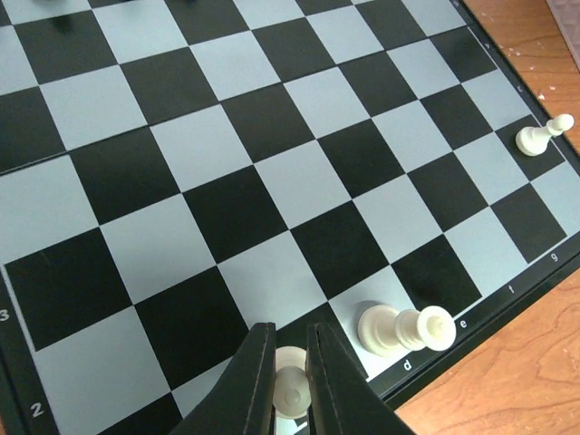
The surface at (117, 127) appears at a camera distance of 0.140 m.
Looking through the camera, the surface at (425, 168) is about 0.166 m away.
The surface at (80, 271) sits 0.121 m from the camera.
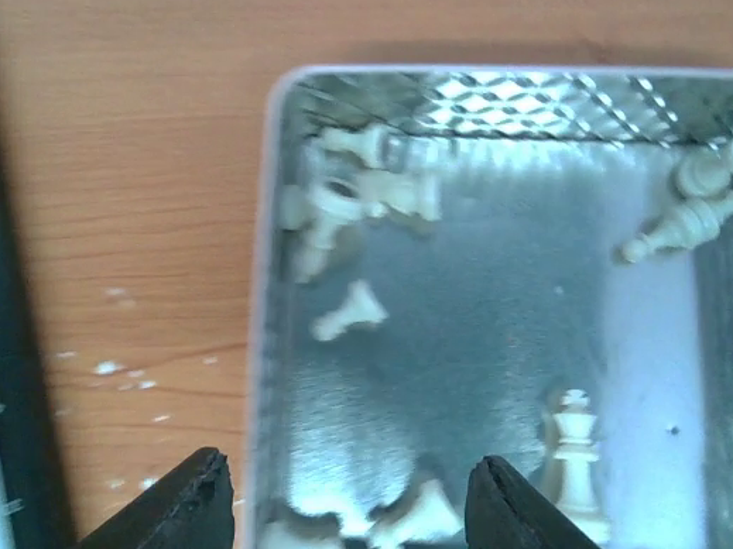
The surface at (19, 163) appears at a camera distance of 0.207 m.
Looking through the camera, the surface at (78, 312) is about 0.196 m away.
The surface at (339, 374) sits 0.190 m from the camera.
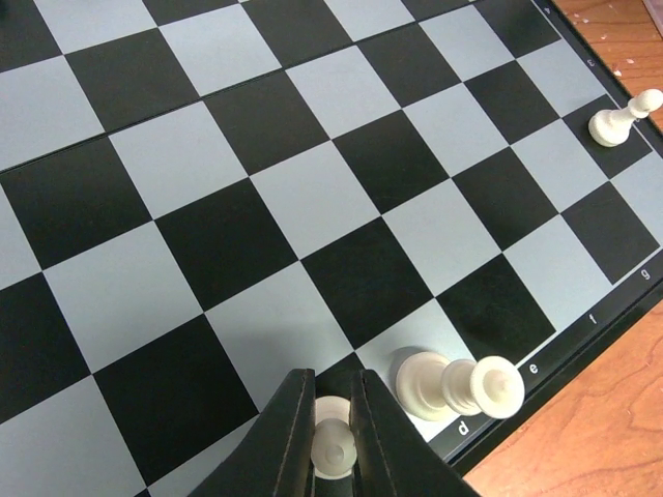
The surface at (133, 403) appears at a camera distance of 0.103 m.
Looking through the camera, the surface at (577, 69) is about 0.176 m away.
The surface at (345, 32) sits 0.155 m from the camera.
